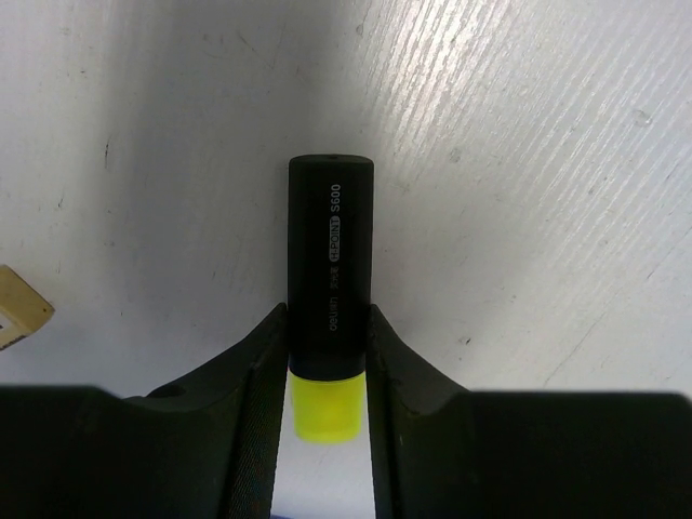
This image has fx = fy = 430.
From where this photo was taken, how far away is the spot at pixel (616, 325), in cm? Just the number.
15.5
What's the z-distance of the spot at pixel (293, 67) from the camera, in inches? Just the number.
4.4
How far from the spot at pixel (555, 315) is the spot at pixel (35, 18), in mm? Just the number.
180
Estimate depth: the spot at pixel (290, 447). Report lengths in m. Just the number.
0.184
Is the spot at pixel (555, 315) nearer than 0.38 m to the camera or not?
yes
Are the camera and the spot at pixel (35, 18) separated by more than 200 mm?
no
